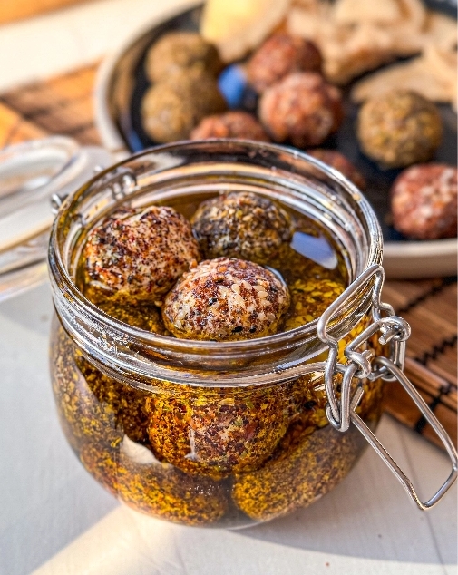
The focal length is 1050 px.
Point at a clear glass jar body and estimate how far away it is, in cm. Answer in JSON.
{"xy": [208, 389], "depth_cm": 27.8}
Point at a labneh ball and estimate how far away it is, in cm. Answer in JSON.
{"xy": [226, 302], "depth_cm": 28.2}
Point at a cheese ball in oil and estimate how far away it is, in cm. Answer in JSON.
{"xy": [220, 425], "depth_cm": 28.1}
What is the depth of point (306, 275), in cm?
31.6
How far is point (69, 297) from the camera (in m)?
0.284
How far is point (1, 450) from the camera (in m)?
0.357
